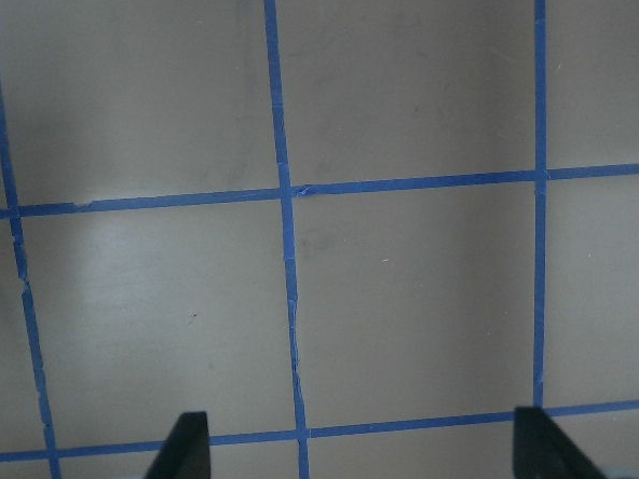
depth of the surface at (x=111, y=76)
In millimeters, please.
433 millimeters.
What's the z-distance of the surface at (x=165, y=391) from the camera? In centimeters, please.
48.1 centimeters.
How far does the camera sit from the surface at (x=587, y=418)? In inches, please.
19.9 inches.
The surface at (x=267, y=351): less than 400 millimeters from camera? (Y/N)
N.
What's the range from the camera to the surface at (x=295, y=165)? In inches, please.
17.8 inches.
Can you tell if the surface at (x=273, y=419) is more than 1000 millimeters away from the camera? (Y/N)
N.
